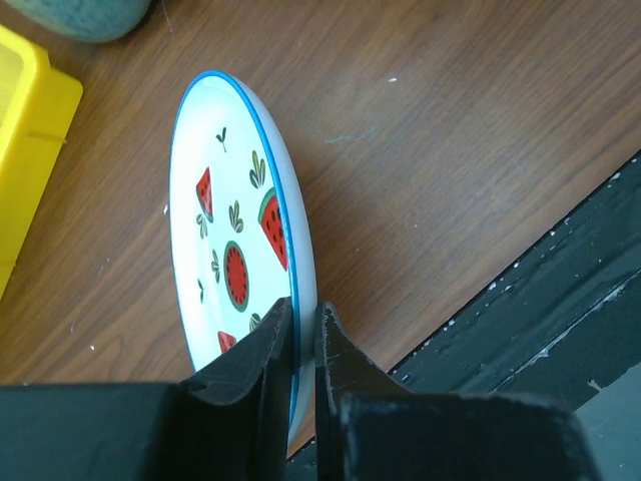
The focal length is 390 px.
How far into the scene is the spot at <172, 116>, counting from the camera?
32.2 cm
What depth does the camera see the spot at <266, 248> at?
19.5 cm
which is deeper the spot at <274, 345> or the spot at <420, 269>
The spot at <420, 269>
